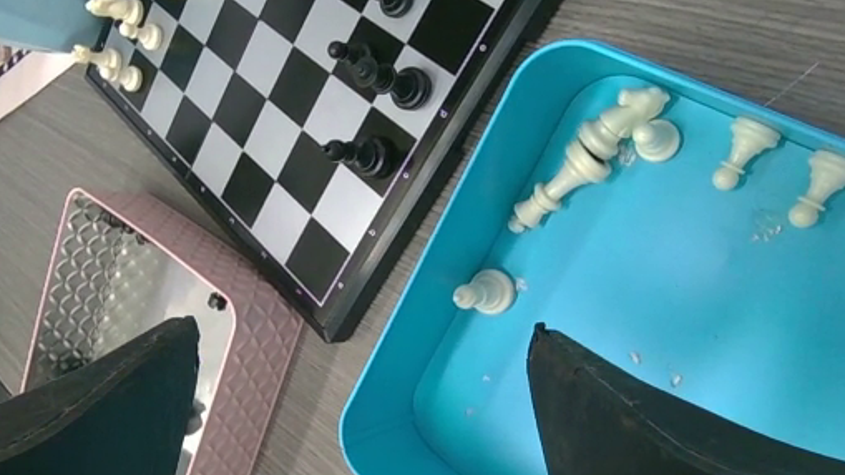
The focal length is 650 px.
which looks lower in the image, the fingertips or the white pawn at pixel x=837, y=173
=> the fingertips
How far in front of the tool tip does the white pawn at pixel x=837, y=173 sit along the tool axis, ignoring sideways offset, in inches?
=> roughly 3 in
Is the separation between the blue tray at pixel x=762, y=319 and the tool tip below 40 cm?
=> yes
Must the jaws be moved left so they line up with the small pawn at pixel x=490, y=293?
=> no
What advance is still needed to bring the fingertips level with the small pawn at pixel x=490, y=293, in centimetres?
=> roughly 8 cm
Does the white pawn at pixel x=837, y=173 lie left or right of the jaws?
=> right
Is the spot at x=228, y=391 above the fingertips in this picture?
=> no
